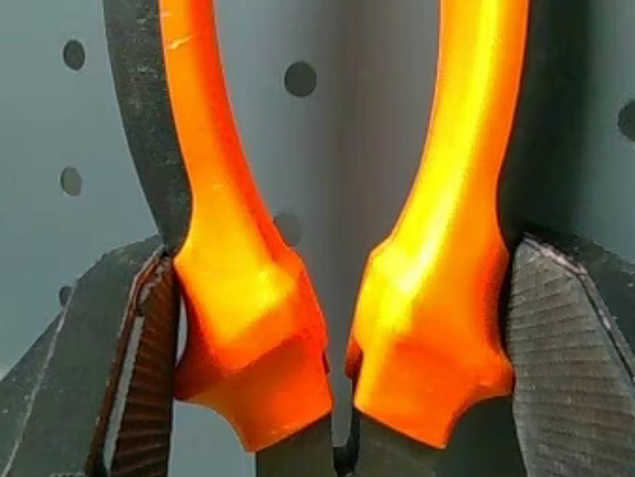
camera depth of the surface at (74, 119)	0.141 meters
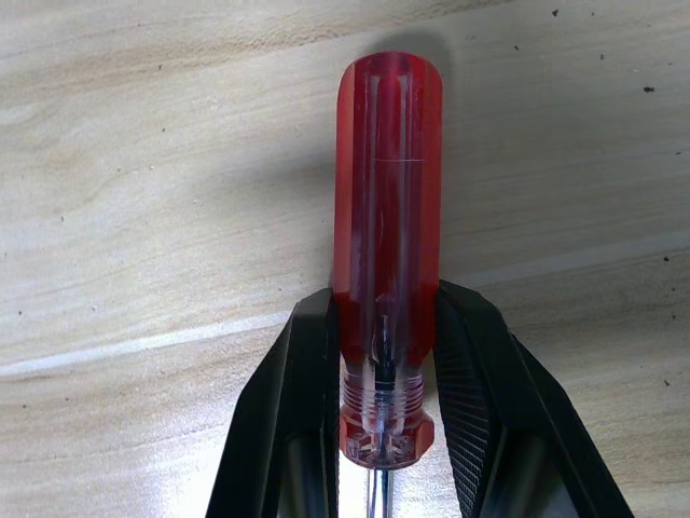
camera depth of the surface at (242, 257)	0.106 meters
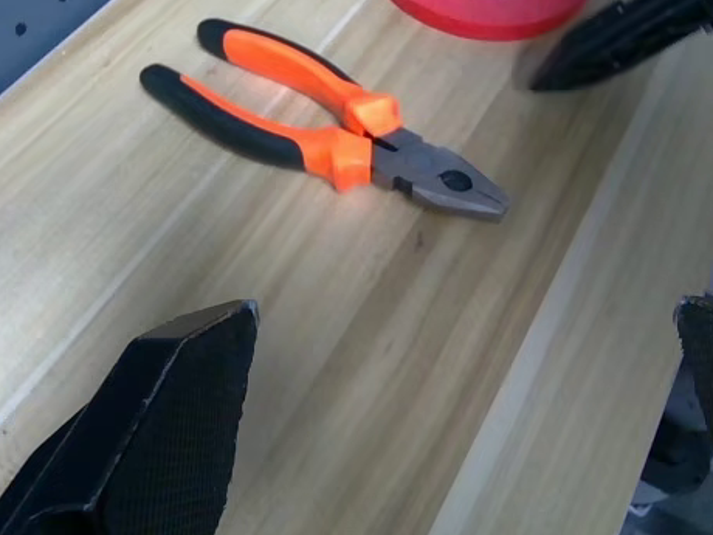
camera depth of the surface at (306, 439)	0.199 meters
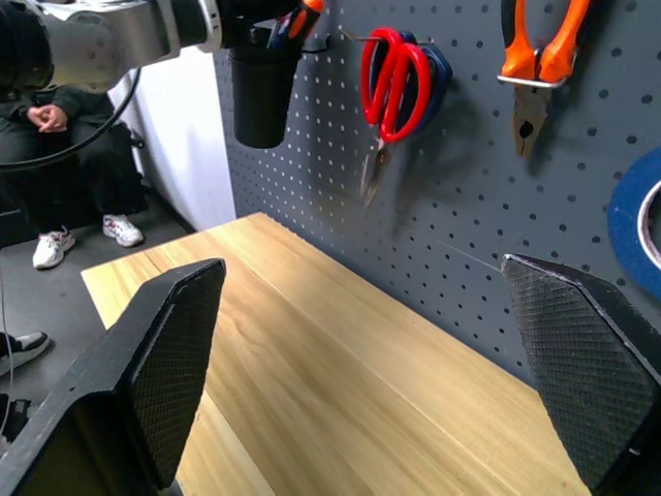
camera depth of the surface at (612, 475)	0.065 meters
